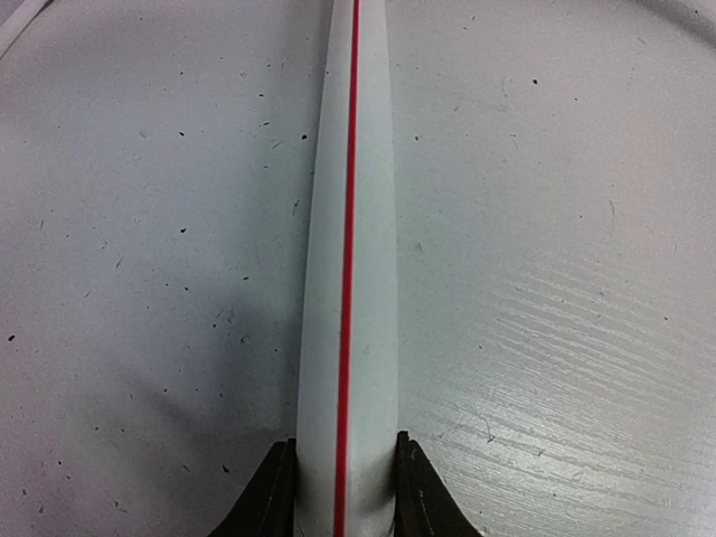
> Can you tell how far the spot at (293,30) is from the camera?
About 173 mm
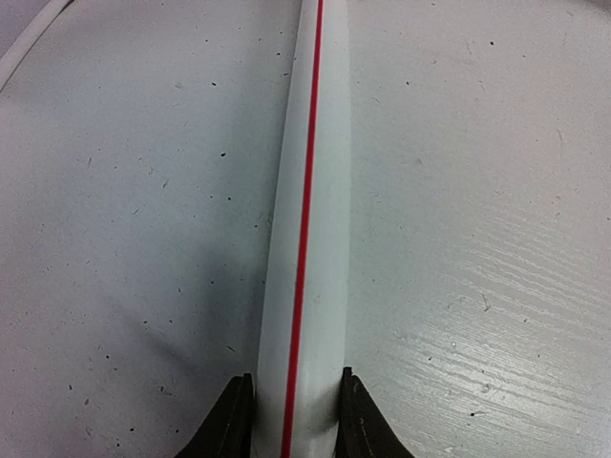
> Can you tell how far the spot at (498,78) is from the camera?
About 134 mm
